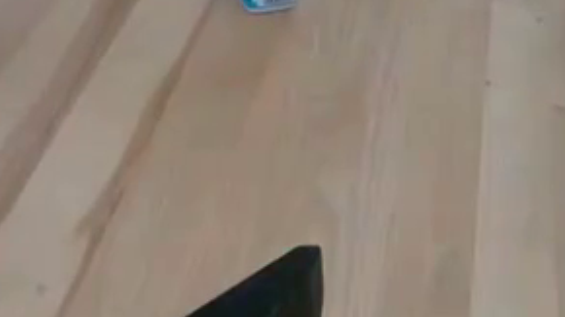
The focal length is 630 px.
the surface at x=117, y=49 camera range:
41 cm
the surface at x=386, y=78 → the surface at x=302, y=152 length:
8 cm
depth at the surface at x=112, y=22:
42 cm
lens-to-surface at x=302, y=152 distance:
37 cm
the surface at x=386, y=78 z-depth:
40 cm
